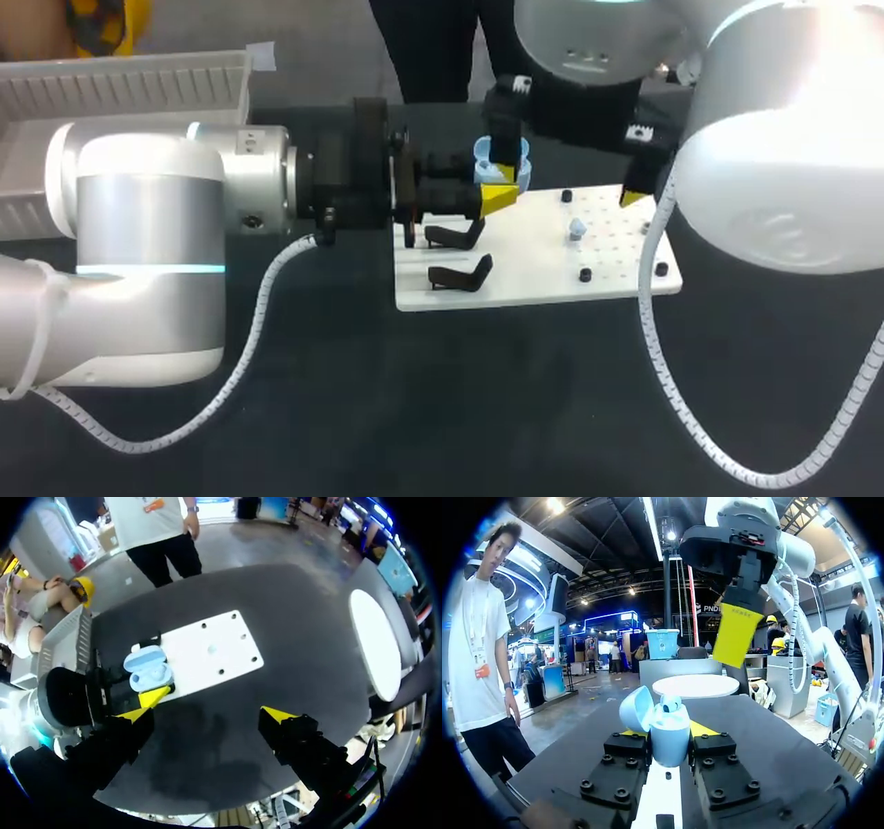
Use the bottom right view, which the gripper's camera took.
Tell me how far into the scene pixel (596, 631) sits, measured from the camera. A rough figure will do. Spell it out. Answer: five hundred fifty-five centimetres
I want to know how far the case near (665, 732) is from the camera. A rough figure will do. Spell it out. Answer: eight centimetres
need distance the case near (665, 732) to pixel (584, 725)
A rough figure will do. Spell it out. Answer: forty-five centimetres
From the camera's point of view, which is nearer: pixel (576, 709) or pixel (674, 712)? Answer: pixel (674, 712)
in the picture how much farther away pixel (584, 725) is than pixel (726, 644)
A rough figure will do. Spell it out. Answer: twenty-eight centimetres
